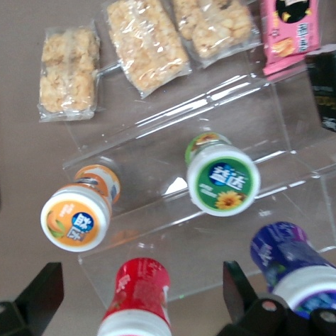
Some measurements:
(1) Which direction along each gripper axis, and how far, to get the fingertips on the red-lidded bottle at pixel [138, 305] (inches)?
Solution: left: 0.3; down: 2.0; forward: 1.4
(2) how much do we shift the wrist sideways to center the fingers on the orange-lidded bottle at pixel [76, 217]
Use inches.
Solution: left: 2.4
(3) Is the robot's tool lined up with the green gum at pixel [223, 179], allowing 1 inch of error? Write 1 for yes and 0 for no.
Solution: 0
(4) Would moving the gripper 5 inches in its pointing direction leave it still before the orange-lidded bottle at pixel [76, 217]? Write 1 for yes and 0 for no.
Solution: 0
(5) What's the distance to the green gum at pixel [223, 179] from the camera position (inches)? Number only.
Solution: 8.2
